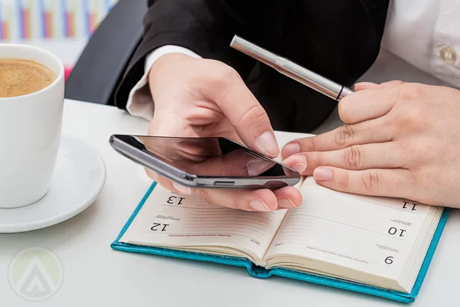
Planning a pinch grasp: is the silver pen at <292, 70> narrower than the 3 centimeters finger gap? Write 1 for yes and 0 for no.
1
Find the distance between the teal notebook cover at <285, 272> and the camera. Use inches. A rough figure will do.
25 inches.
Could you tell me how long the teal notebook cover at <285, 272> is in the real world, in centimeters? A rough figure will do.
20 centimeters.
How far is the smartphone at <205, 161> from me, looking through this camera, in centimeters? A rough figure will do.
64 centimeters.
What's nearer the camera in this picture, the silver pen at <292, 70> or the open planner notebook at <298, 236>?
The open planner notebook.
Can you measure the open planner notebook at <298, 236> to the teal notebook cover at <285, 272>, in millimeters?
30 millimeters.
